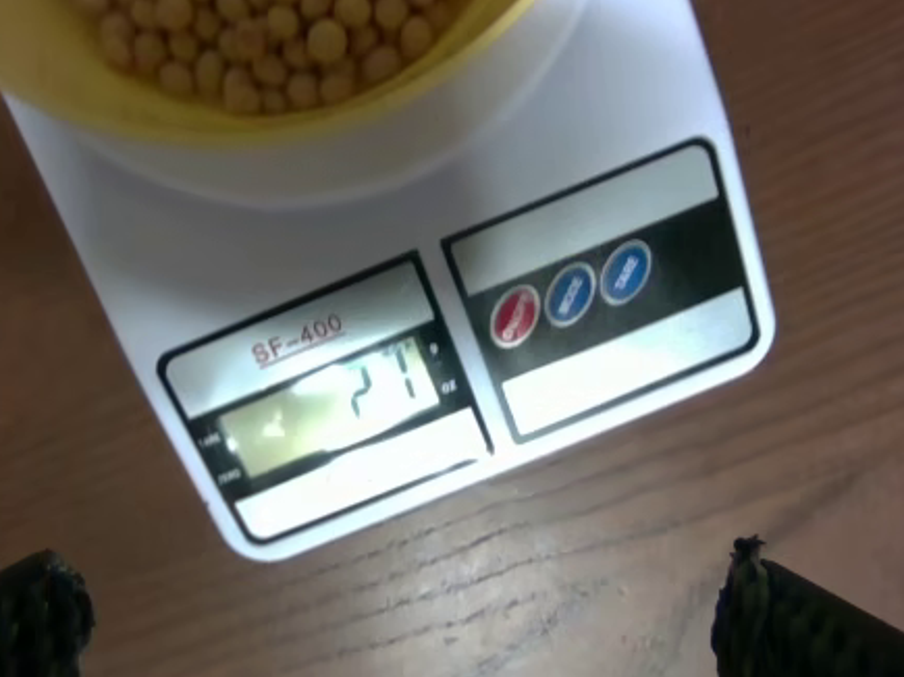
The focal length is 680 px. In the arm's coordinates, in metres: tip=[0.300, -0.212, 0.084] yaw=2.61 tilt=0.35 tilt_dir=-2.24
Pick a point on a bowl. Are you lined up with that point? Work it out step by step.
Bowl: at (15, 32)
Where the gripper would land: (387, 463)
Offset right in the image ≈ -0.060 m
Offset up in the image ≈ 0.082 m
Image right, in the arm's axes = (cos(yaw), sin(yaw)) = (cos(2.61), sin(2.61)) = (-0.862, 0.507)
Image up, in the arm's axes = (-sin(yaw), cos(yaw)) = (-0.507, -0.862)
Move = offset right · image right + offset up · image up = -0.060 · (-0.862, 0.507) + 0.082 · (-0.507, -0.862) = (0.010, -0.101) m
New position = tip + move = (0.300, -0.212) + (0.010, -0.101) = (0.310, -0.313) m
Length of the move = √(0.010² + (-0.101)²) = 0.101 m
Lined up (within 0.02 m)? 0.101 ≥ 0.02, so no
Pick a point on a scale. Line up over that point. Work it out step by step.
Scale: at (481, 285)
Where the gripper would land: (387, 463)
Offset right in the image ≈ 0.022 m
Offset up in the image ≈ 0.044 m
Image right, in the arm's axes = (cos(yaw), sin(yaw)) = (cos(2.61), sin(2.61)) = (-0.862, 0.507)
Image up, in the arm's axes = (-sin(yaw), cos(yaw)) = (-0.507, -0.862)
Move = offset right · image right + offset up · image up = 0.022 · (-0.862, 0.507) + 0.044 · (-0.507, -0.862) = (-0.041, -0.027) m
New position = tip + move = (0.300, -0.212) + (-0.041, -0.027) = (0.259, -0.239) m
Length of the move = √((-0.041)² + (-0.027)²) = 0.049 m
Lined up to begin with (within 0.02 m)? 0.049 ≥ 0.02, so no
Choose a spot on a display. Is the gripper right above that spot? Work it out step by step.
Display: at (362, 395)
Where the gripper would land: (387, 463)
Offset right in the image ≈ -0.007 m
Offset up in the image ≈ 0.017 m
Image right, in the arm's axes = (cos(yaw), sin(yaw)) = (cos(2.61), sin(2.61)) = (-0.862, 0.507)
Image up, in the arm's axes = (-sin(yaw), cos(yaw)) = (-0.507, -0.862)
Move = offset right · image right + offset up · image up = -0.007 · (-0.862, 0.507) + 0.017 · (-0.507, -0.862) = (-0.003, -0.018) m
New position = tip + move = (0.300, -0.212) + (-0.003, -0.018) = (0.297, -0.230) m
Length of the move = √((-0.003)² + (-0.018)²) = 0.018 m
Lined up (within 0.02 m)? 0.018 < 0.02, so yes
